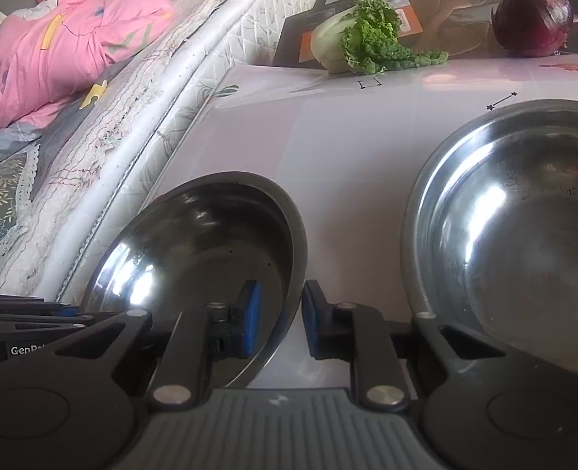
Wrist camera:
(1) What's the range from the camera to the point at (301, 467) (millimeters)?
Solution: 44 mm
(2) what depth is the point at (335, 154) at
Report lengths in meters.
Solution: 0.260 m
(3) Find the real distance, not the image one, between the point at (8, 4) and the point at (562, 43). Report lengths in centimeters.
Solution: 312.2 cm
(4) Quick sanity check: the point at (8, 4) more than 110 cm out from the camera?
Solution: Yep
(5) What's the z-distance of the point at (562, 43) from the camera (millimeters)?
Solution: 247 mm
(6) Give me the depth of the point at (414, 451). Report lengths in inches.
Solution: 1.8 in
